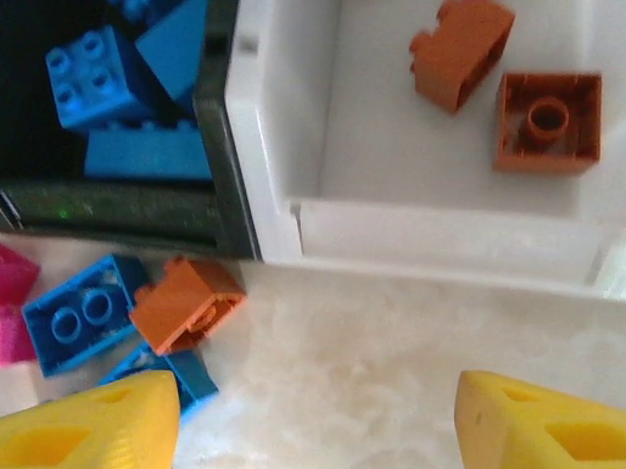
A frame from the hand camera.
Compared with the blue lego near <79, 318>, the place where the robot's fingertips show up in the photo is lower.
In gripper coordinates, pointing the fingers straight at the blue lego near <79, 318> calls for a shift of 95 millimetres left and 49 millimetres down.
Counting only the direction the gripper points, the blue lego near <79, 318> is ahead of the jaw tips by 87 millimetres.
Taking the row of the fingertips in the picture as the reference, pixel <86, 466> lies below it.
